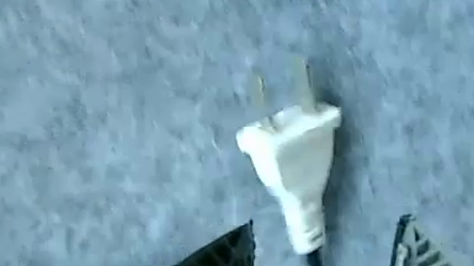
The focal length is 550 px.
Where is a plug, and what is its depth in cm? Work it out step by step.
Position in the image: (289, 142)
Opposite edges: (258, 178), (333, 138)
Size in the image = sqrt((333 - 258)^2 + (178 - 138)^2) = 85 px
Actual size ≈ 2.2 cm
Distance = focal length * actual size / size in the image = 550 * 2.2 / 85 = 14.2 cm
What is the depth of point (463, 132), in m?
0.142
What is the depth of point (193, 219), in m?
0.159
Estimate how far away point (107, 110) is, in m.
0.146
